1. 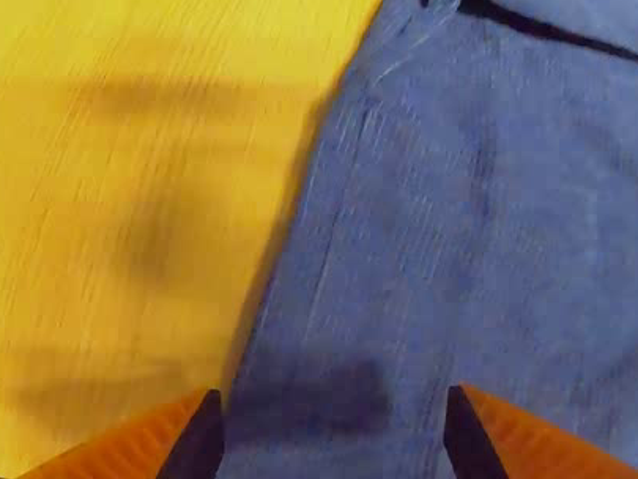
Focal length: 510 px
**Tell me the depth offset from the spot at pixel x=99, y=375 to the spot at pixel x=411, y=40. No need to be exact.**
Roughly 51 millimeters

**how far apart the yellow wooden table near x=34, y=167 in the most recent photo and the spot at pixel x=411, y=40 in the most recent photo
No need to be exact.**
Roughly 196 millimeters

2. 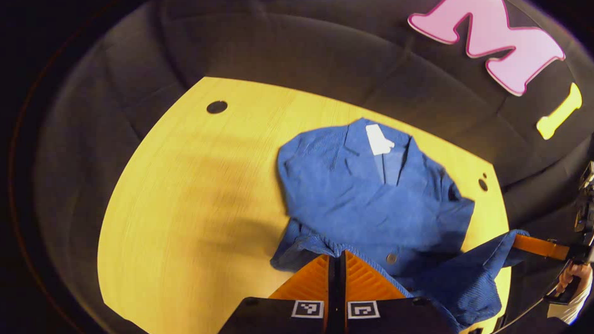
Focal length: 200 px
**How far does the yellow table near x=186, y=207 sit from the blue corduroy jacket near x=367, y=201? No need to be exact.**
Roughly 356 millimeters

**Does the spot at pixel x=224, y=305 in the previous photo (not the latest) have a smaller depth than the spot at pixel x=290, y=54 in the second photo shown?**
Yep

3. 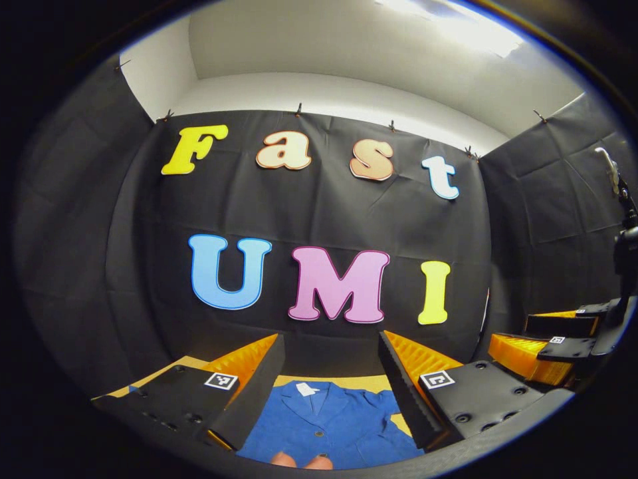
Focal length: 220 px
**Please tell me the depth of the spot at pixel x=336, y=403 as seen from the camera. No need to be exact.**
Roughly 486 millimeters

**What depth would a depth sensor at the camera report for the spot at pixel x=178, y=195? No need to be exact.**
Roughly 805 millimeters

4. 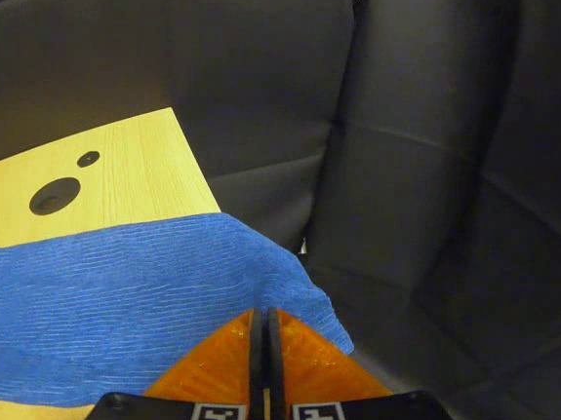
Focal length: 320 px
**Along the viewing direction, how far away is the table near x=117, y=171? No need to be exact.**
Roughly 266 millimeters

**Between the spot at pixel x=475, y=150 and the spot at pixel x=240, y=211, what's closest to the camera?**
The spot at pixel x=475, y=150

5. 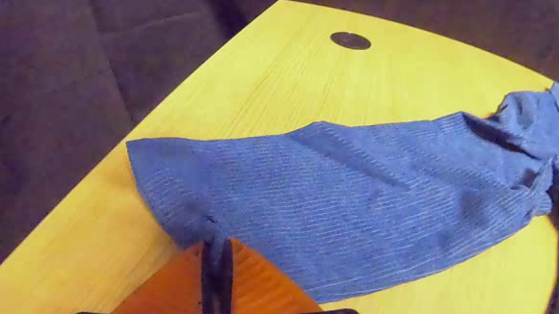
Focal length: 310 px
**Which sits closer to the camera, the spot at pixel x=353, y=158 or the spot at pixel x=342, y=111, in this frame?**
The spot at pixel x=353, y=158

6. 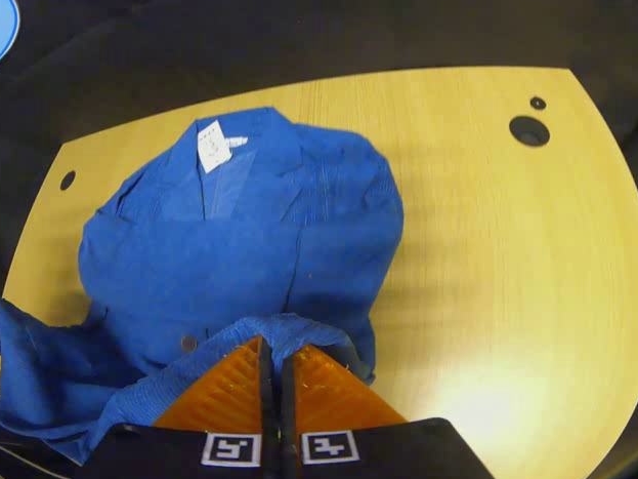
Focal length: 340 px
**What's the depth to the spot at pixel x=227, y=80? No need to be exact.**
Roughly 465 millimeters

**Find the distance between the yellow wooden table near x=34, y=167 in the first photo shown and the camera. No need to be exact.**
Roughly 207 millimeters

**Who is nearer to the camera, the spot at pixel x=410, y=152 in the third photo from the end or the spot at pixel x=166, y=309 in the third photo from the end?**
The spot at pixel x=166, y=309 in the third photo from the end

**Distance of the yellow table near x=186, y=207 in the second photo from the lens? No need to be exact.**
Roughly 340 millimeters

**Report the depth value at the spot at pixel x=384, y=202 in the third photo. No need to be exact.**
Roughly 827 millimeters

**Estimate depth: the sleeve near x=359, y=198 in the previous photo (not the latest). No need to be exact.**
Roughly 192 millimeters

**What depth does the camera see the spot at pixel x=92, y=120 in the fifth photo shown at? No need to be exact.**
Roughly 503 millimeters

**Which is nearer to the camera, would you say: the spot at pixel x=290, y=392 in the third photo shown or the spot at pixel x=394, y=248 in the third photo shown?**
The spot at pixel x=290, y=392 in the third photo shown

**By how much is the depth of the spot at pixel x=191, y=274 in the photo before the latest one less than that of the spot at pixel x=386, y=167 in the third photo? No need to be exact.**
751 millimeters

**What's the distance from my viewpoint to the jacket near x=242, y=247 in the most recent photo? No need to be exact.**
Roughly 360 millimeters

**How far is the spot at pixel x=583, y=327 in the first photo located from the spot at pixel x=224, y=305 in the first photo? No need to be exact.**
Roughly 146 millimeters

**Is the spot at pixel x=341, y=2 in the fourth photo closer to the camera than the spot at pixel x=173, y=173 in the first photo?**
Nope

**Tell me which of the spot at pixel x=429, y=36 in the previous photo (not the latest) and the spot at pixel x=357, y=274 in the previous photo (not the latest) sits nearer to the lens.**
The spot at pixel x=357, y=274 in the previous photo (not the latest)

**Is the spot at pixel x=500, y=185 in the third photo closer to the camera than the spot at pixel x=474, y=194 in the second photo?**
Nope

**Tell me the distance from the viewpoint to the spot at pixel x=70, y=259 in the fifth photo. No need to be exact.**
Roughly 141 millimeters

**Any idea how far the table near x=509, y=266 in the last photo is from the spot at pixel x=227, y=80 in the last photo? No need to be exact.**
Roughly 504 millimeters

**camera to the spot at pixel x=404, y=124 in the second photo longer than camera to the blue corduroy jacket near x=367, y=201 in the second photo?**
Yep

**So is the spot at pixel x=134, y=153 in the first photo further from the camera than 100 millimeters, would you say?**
Yep

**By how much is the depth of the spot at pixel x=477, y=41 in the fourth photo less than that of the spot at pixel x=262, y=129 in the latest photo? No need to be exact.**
149 millimeters

